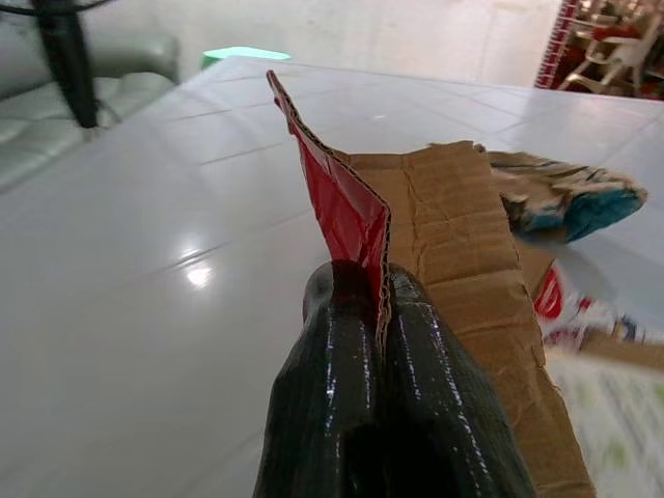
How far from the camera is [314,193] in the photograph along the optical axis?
0.143m

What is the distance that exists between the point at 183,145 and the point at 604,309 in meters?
0.340

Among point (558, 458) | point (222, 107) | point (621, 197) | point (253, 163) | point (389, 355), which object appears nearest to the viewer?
point (389, 355)

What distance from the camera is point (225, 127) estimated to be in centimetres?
42.6

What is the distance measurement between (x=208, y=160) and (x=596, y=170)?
296mm

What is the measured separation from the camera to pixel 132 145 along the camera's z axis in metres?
0.366

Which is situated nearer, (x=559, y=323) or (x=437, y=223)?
(x=437, y=223)

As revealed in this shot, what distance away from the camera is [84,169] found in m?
0.319

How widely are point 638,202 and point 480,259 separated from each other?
0.189m

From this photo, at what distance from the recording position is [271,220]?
10.98 inches

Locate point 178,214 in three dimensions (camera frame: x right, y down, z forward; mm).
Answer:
(-103, -23, 276)

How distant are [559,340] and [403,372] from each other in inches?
5.82

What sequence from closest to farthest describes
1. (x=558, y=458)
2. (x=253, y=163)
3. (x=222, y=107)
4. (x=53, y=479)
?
1. (x=558, y=458)
2. (x=53, y=479)
3. (x=253, y=163)
4. (x=222, y=107)

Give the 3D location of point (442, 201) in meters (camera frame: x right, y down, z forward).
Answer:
(0.037, -0.016, 0.148)

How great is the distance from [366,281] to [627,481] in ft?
0.343

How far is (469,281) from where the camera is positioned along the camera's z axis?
12.6 centimetres

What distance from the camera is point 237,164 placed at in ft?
1.157

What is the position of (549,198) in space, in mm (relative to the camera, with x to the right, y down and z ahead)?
(133, -31, 262)

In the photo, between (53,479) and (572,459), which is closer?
(572,459)

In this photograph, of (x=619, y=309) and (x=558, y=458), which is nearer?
(x=558, y=458)

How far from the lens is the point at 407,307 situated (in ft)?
0.248

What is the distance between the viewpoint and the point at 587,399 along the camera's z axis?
149 millimetres
